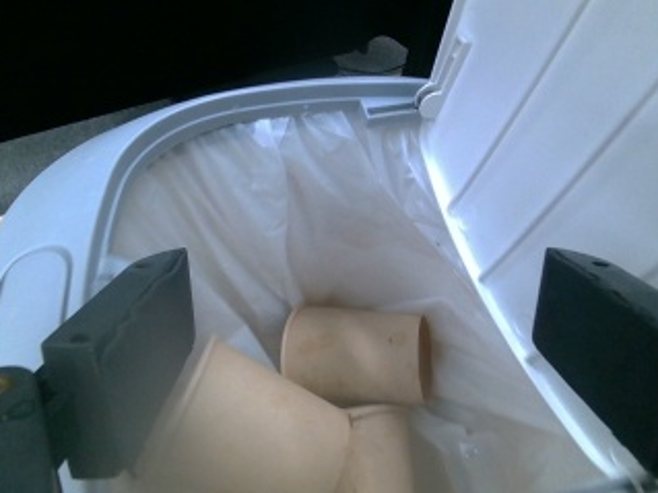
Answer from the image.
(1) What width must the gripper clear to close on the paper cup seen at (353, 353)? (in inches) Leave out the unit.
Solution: 2
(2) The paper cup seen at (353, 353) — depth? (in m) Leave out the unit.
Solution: 0.27
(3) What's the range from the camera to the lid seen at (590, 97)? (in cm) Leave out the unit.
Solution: 12
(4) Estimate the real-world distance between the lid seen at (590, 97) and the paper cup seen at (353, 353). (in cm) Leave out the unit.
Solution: 19
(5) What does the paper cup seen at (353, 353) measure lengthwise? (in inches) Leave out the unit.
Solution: 4
